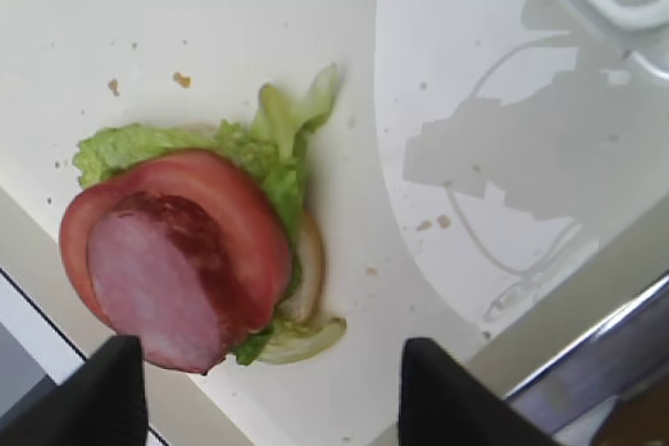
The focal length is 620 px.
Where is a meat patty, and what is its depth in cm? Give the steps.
Location: (163, 280)
Edge pixels: (131, 197), (202, 372)
Size in pixels = √((202 - 131)² + (372 - 197)²) = 189 px
True size ≈ 6.0 cm
Depth = focal length × true size / size in pixels = 620 × 6.0 / 189 = 19.7 cm
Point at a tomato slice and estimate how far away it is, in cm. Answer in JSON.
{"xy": [200, 177], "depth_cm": 18.9}
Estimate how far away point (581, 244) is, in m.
0.18
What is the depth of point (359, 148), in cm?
20.2
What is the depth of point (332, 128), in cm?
20.4
